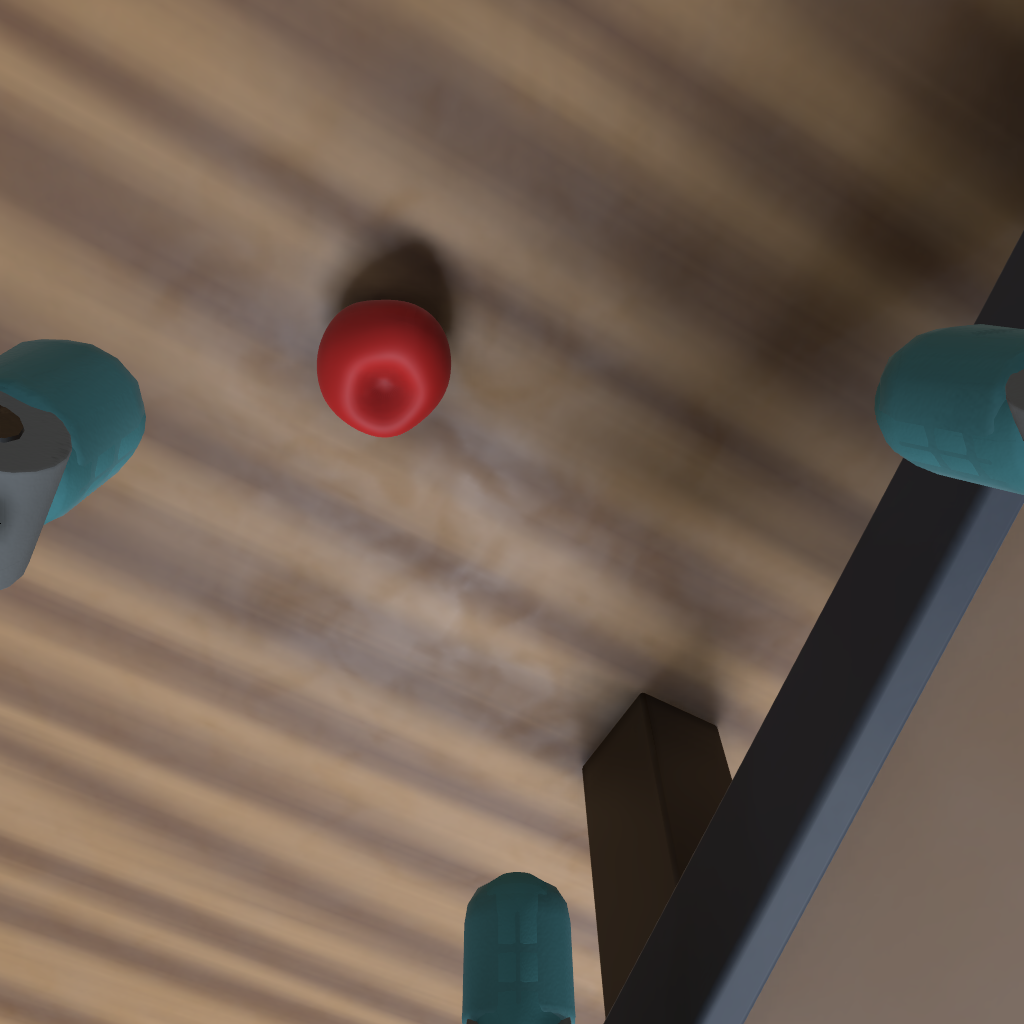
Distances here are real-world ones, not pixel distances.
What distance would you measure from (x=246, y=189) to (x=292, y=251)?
0.078 feet

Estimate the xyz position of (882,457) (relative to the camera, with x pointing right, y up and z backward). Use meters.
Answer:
(0.138, 0.020, -0.360)

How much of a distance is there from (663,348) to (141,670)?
251 millimetres

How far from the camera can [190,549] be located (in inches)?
14.88

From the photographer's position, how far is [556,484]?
36.5 centimetres

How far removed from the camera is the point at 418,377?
30.0cm

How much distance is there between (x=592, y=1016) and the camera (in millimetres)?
514

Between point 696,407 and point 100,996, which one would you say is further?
point 100,996

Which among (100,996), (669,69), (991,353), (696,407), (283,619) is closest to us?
(991,353)

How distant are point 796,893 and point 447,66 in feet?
0.816

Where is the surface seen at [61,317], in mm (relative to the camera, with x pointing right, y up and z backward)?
(-155, 67, -334)

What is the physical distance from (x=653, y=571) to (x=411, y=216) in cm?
16.3

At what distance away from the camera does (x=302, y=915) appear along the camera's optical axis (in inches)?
18.76

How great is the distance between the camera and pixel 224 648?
400 mm

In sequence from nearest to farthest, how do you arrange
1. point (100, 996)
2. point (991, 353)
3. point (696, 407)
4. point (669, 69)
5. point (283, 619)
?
point (991, 353) < point (669, 69) < point (696, 407) < point (283, 619) < point (100, 996)

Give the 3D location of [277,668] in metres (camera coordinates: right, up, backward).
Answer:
(-0.098, -0.065, -0.405)

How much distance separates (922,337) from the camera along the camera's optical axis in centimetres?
14.2

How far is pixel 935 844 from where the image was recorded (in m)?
0.215

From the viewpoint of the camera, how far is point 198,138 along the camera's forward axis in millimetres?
307

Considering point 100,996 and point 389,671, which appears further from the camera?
point 100,996

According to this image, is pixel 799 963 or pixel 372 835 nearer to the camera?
pixel 799 963

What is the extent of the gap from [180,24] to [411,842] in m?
0.346

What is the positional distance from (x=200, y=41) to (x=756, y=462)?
23.3 centimetres
